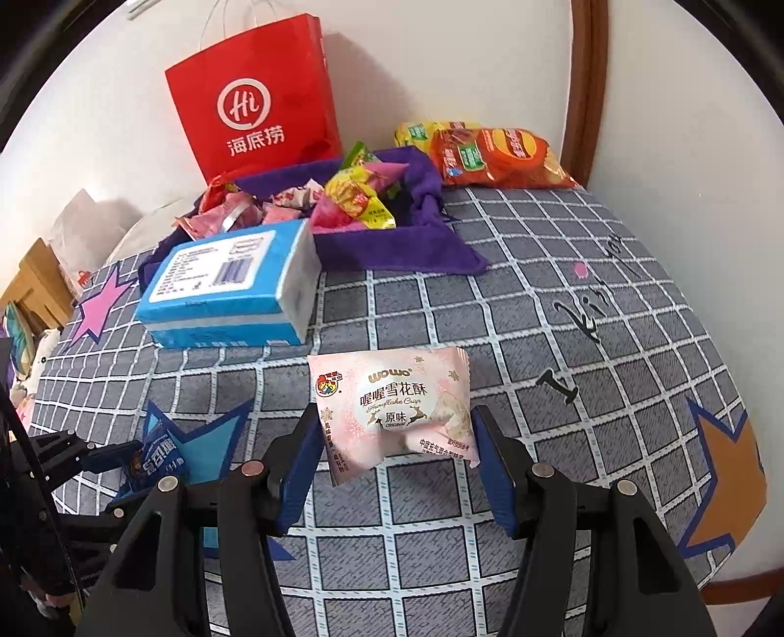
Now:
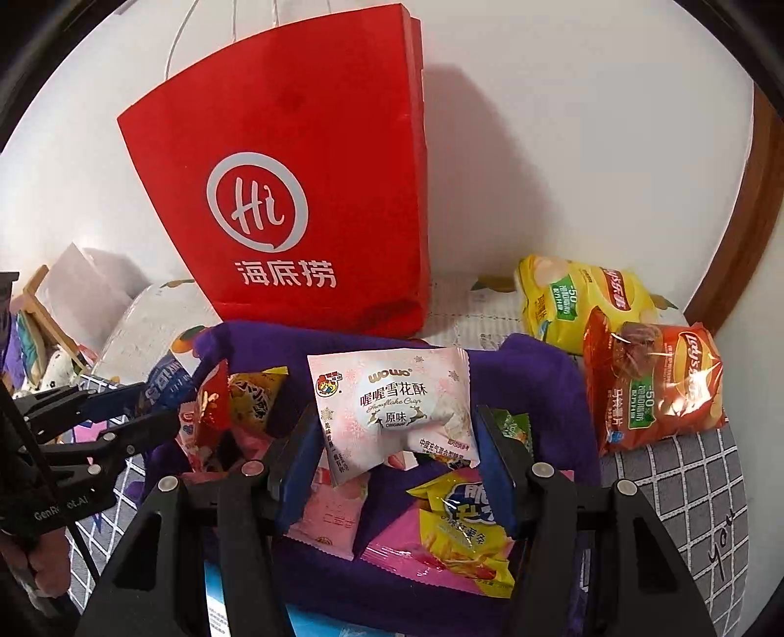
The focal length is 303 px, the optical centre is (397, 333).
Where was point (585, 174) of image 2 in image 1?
[428, 73]
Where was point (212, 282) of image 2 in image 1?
[210, 162]
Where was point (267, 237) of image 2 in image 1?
[248, 120]
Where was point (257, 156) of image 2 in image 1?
[246, 79]
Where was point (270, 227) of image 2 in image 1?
[251, 113]
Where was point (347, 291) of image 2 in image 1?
[290, 142]
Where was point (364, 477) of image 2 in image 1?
[302, 207]
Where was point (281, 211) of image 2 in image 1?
[257, 104]
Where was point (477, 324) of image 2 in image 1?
hidden
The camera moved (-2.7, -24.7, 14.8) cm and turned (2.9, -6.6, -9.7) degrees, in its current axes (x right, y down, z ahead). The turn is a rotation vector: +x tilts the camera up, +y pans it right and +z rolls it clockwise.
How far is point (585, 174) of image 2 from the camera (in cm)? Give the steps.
In image 1: (428, 73)
Lens distortion: too large to triangulate
Depth ≈ 23.9 cm
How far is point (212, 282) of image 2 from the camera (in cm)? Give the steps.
In image 1: (210, 162)
Lens distortion: too large to triangulate
Depth ≈ 25.2 cm
